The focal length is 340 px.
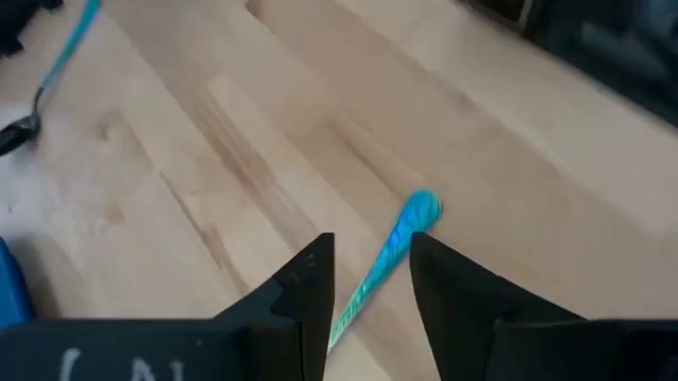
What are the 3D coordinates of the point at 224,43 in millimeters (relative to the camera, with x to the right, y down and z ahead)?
(-97, -124, 281)

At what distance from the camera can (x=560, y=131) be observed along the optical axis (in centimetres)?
17.9

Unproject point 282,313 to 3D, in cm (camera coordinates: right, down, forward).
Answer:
(-1.0, 2.1, 6.0)

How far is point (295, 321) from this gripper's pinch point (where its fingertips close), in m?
0.055

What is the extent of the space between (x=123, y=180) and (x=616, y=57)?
0.350 metres

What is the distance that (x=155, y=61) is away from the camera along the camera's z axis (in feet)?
1.006

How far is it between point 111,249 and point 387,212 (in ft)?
0.746

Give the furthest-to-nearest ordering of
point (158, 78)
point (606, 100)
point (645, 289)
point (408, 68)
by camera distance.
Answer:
point (158, 78), point (408, 68), point (606, 100), point (645, 289)

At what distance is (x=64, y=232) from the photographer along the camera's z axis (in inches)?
11.82

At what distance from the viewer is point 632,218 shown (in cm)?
16.0

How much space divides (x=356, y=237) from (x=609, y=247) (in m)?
0.126

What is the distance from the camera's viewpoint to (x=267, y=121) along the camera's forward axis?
0.247 meters

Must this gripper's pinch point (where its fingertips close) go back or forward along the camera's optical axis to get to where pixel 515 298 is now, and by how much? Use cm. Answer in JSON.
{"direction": "back", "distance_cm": 4.5}

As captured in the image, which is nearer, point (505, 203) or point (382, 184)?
point (505, 203)

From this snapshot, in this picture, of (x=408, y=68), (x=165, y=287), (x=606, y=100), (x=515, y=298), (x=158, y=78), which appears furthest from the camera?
(x=158, y=78)

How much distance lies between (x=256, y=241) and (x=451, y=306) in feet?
0.567

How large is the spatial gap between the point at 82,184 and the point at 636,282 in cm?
40.0

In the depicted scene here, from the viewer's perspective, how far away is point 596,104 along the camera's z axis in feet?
0.577

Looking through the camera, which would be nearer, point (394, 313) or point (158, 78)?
point (394, 313)

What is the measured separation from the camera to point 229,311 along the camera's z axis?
0.063 meters

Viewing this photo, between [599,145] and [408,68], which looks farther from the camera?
[408,68]

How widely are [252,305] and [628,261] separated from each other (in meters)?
0.177

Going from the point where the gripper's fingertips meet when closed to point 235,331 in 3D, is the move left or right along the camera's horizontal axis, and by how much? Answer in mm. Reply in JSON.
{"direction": "left", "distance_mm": 21}

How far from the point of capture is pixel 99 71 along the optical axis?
0.334 metres

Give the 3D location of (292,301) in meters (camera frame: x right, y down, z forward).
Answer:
(-0.009, 0.020, 0.065)

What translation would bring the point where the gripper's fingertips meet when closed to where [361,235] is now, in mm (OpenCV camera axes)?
(2, 5, 94)

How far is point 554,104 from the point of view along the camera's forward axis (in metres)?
0.183
